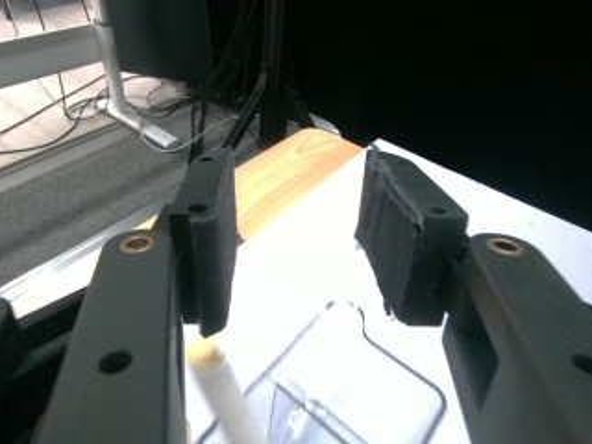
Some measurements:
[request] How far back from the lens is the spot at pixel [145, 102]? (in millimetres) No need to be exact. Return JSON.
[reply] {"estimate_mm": 1762}
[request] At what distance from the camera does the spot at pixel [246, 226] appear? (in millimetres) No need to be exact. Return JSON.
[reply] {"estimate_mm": 386}
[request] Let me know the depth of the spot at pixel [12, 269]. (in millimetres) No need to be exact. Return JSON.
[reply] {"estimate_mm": 1041}
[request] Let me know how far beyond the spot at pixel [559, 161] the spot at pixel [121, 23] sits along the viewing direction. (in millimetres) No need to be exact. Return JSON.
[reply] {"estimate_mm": 530}
